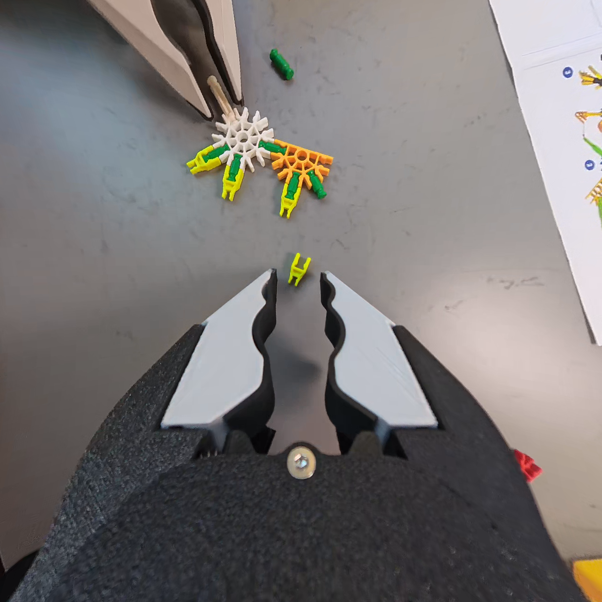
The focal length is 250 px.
Question: What distance is there between the surface at x=530, y=385 and the surface at x=85, y=93, in centimetres?
Answer: ~33.8 centimetres

Question: I'm trying to figure out if the surface at x=362, y=35 or the surface at x=159, y=386 is closer to the camera. Which?
Answer: The surface at x=159, y=386 is nearer the lens.

Question: What is the distance between the surface at x=362, y=35 and the surface at x=159, y=386, measured point to point, in centimetres?
Answer: Around 23.1 centimetres, point to point.

Question: At what distance from the camera does the surface at x=85, y=93 appear, in centimetres?
Answer: Approximately 15.9 centimetres.

Question: Find the distance between the surface at x=530, y=385 and the camera. Give it in centimetres.
Answer: About 16.2 centimetres from the camera.

Question: Find the depth of the surface at x=322, y=202. Give it in centimetres.
Answer: Roughly 16.2 centimetres from the viewpoint.

Question: What's the 3D distance the surface at x=393, y=223 to the surface at x=192, y=203, in centimetres?
Answer: I get 12.9 centimetres.

